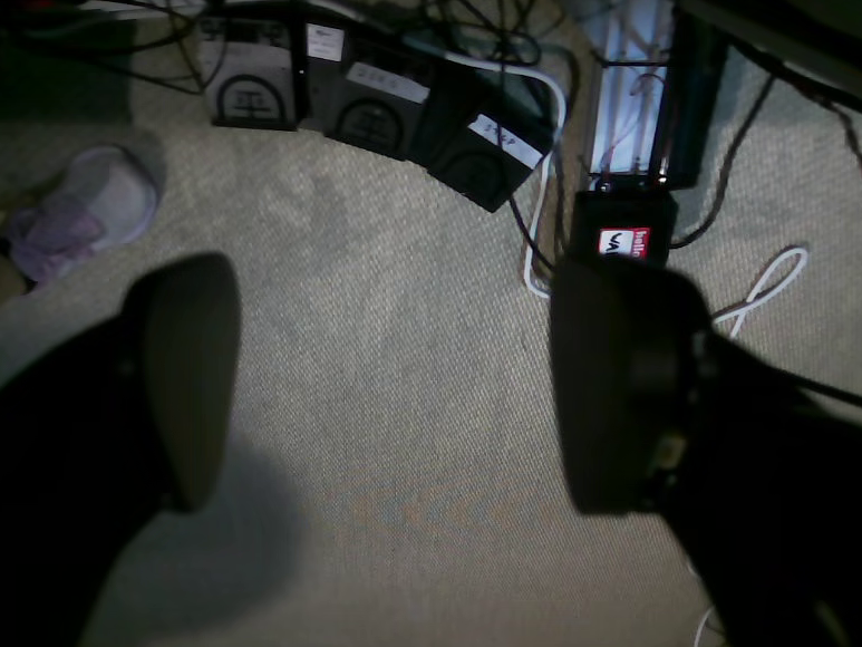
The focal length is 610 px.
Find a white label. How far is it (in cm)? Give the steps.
Location: (481, 126)
Edges: (475, 120), (538, 161)
Apparent size = √((538 - 475)² + (161 - 120)²) = 75 px
Physical size ≈ 8.1 cm
Depth = focal length × physical size / apparent size = 610 × 8.1 / 75 = 65.9 cm
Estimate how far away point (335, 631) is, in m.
1.278
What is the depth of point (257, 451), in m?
0.975
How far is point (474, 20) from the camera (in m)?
0.585
